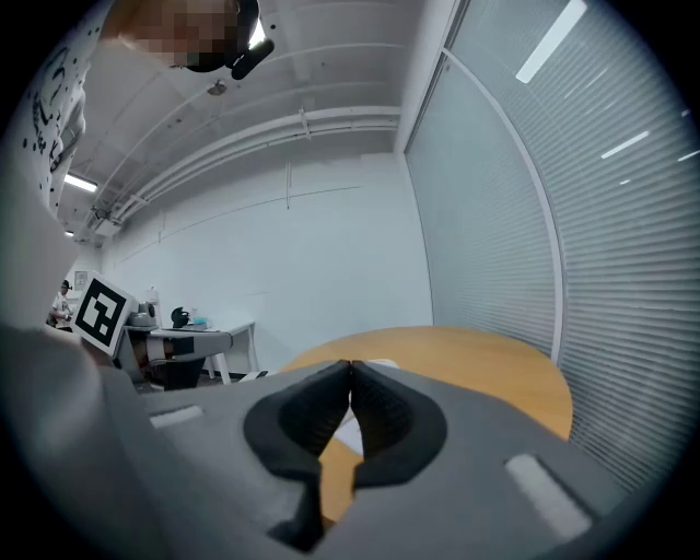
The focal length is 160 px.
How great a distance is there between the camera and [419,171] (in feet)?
4.28

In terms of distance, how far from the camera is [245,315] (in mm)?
1767

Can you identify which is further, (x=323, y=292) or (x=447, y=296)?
(x=323, y=292)

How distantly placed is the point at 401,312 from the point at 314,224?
135.5 cm

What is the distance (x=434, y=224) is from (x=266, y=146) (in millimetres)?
2048

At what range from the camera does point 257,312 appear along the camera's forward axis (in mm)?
1765

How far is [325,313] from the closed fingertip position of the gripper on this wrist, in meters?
1.69

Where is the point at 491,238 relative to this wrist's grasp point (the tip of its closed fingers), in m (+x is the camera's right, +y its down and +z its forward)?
(0.721, -0.268, 0.574)

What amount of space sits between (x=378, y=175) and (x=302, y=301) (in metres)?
1.74

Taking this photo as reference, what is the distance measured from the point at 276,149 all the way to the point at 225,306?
225.9 centimetres

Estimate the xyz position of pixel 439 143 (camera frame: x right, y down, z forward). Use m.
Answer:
(0.636, -1.000, 0.911)

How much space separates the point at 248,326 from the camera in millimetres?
1720

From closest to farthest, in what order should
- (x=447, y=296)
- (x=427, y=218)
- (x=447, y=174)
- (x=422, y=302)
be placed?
1. (x=447, y=174)
2. (x=447, y=296)
3. (x=427, y=218)
4. (x=422, y=302)

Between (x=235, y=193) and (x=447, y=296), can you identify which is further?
(x=235, y=193)

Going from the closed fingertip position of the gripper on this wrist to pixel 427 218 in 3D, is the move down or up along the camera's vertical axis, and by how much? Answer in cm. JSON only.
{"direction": "up", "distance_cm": 61.5}

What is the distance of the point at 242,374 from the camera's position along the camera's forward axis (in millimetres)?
1724

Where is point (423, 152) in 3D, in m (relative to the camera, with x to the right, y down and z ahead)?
(0.626, -1.115, 1.150)

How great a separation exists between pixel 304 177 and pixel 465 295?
2111 millimetres

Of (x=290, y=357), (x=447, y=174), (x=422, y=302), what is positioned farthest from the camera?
(x=290, y=357)

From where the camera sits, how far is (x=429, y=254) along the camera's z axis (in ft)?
4.61

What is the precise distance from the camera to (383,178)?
70.11 inches

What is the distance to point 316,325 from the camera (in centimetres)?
174.4

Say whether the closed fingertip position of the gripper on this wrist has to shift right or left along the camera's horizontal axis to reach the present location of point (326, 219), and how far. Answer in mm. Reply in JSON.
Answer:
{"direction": "left", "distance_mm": 276}

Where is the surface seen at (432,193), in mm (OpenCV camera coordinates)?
(663, -723, 1181)

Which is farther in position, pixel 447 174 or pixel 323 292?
pixel 323 292

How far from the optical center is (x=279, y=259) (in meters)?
1.78

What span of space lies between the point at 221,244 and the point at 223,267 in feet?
1.03
